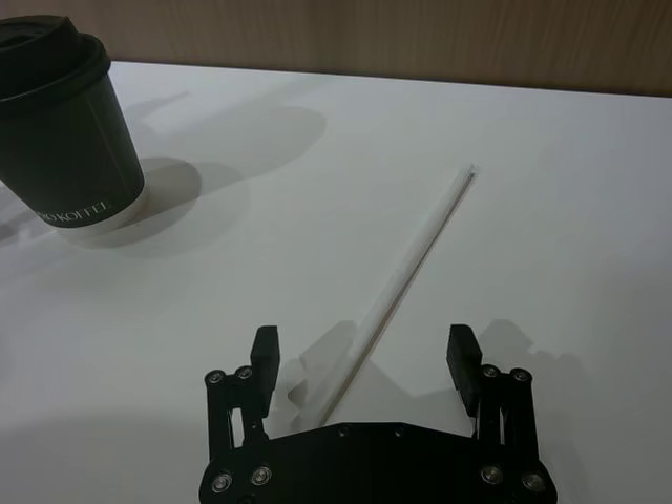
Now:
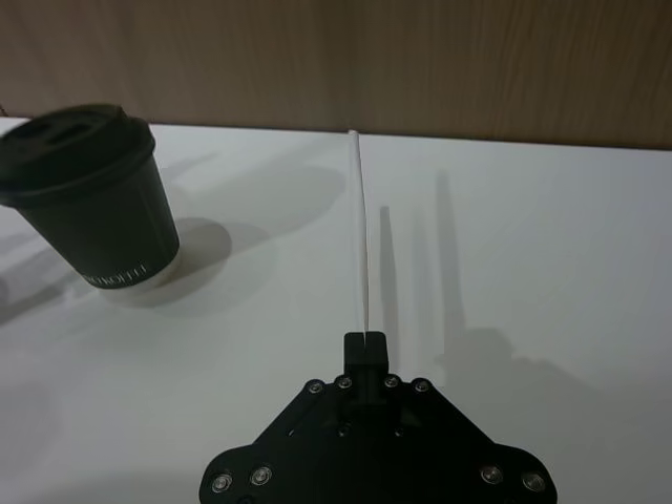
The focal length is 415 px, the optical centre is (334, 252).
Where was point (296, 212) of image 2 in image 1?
[272, 153]
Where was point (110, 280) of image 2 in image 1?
[66, 217]
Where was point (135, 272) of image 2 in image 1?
[94, 209]
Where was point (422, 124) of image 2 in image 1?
[410, 65]
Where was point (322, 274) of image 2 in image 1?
[297, 216]
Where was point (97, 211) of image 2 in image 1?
[43, 134]
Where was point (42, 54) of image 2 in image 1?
out of view
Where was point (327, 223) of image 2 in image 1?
[304, 164]
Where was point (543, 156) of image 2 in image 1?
[536, 102]
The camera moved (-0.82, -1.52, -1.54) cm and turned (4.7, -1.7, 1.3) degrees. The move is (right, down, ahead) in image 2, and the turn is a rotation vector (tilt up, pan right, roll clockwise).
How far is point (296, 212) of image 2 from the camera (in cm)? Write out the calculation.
In image 1: (272, 153)
Lens distortion: small
Without the rotation = (272, 153) rotated by (-4.7, 1.7, -1.3) degrees = (284, 190)
Disparity in y = 190 - 212 = -22 px
Pixels from centre = 190 - 252 = -62 px
Depth = (focal length × move down - pixels from centre × move ahead) / disparity = (415 × (-1.52) - (-62) × (-1.54)) / (-22) = (-630.8 - 95.48) / (-22) = -726.28 / (-22) = 33.0 cm
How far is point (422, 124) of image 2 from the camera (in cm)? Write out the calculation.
In image 1: (410, 65)
Lens distortion: small
Without the rotation = (410, 65) rotated by (-4.7, 1.7, -1.3) degrees = (416, 102)
Disparity in y = 102 - 124 = -22 px
Pixels from centre = 102 - 252 = -150 px
Depth = (focal length × move down - pixels from centre × move ahead) / disparity = (415 × (-1.52) - (-150) × (-1.54)) / (-22) = (-630.8 - 231) / (-22) = -861.8 / (-22) = 39.2 cm
